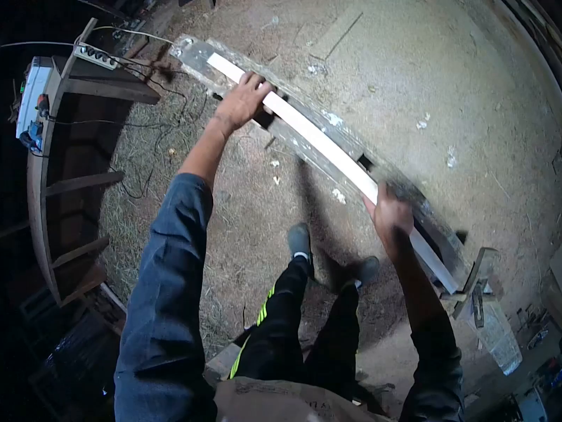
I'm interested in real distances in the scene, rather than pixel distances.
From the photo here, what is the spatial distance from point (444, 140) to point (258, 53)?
102.2 cm

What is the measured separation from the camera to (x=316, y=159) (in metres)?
0.527

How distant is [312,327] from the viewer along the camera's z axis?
122.9 cm

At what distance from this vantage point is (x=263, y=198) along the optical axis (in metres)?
1.123

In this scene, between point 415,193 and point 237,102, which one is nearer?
point 237,102

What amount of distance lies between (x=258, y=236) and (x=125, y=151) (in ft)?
3.732

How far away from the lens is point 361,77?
0.821m

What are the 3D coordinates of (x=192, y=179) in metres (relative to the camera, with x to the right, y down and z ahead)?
(-0.131, -0.046, 0.302)

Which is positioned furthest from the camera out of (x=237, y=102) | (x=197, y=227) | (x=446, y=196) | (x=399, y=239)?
(x=446, y=196)

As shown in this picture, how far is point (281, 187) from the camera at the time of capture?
1089 mm

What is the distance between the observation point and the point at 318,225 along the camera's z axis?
1.097 metres

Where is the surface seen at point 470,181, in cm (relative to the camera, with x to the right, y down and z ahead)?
(95.7, -15.3, 77.9)

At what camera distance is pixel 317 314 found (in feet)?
3.955

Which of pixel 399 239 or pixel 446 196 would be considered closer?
pixel 399 239

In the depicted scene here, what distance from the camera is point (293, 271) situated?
98.1 cm

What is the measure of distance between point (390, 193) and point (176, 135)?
1.177m

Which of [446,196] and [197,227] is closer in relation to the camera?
[197,227]

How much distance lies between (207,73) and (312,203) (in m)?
0.768

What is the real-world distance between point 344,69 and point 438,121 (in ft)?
1.678

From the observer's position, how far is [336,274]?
1.127 m

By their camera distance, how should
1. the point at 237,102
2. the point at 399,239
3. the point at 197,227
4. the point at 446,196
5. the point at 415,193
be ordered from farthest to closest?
the point at 446,196, the point at 415,193, the point at 237,102, the point at 399,239, the point at 197,227

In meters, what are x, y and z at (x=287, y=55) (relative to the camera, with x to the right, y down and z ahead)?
(0.026, -0.783, 0.887)

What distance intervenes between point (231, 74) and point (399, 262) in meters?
0.558
